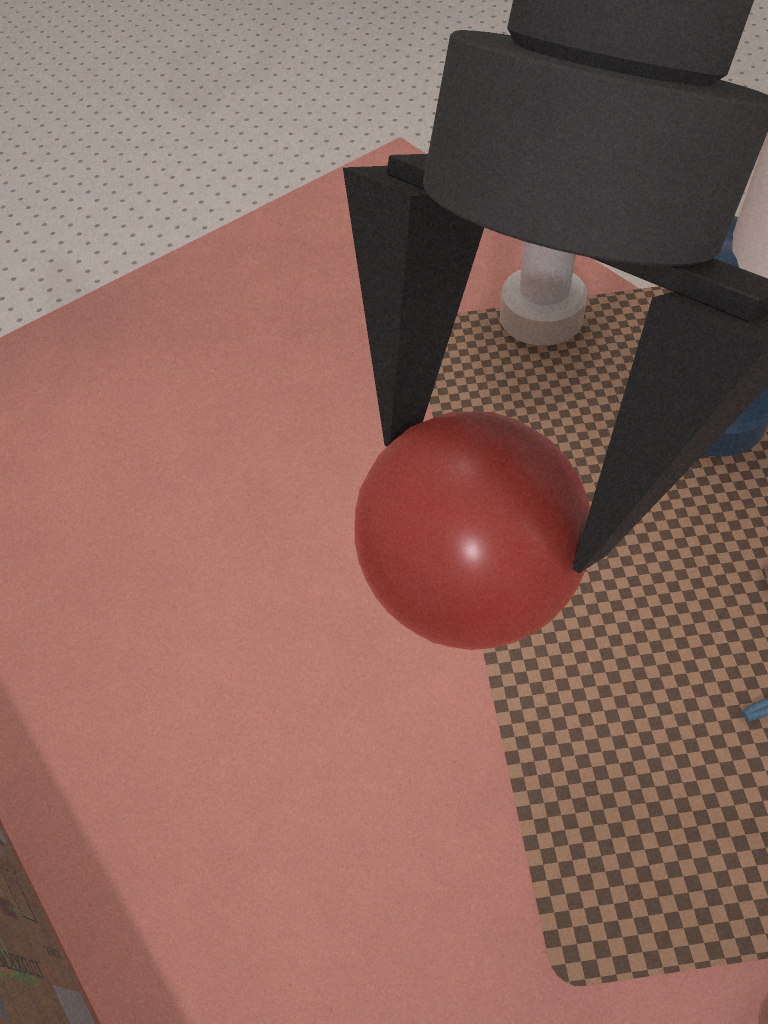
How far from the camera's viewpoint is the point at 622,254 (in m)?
0.19

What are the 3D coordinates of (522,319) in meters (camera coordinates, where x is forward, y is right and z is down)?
(0.689, 0.116, -0.161)

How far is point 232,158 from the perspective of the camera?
2.06m

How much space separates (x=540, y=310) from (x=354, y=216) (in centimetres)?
45.4

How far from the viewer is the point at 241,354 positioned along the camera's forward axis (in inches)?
28.64

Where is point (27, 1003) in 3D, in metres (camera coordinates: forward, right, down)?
(0.468, -0.203, 0.280)

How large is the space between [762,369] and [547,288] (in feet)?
1.65

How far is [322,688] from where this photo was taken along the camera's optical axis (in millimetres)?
540

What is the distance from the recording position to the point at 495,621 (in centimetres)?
25.4

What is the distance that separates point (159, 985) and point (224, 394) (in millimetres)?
439

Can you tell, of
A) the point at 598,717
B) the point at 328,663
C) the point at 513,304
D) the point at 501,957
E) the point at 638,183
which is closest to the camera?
the point at 638,183

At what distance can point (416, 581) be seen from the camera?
0.836ft

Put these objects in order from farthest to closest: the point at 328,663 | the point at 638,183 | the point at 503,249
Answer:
the point at 503,249, the point at 328,663, the point at 638,183

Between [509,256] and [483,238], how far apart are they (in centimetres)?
3.7

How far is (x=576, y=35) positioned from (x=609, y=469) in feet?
0.35

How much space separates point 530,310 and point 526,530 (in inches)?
18.89

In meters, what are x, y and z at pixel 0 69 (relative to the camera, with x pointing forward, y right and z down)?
(2.402, -1.121, -1.293)

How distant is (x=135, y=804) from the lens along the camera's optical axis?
1.654ft

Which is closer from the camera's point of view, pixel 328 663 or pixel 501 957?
pixel 501 957

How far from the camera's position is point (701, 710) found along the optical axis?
51.6cm

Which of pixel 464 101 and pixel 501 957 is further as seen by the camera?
pixel 501 957

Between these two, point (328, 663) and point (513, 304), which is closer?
point (328, 663)

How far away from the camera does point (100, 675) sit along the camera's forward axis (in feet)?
1.82
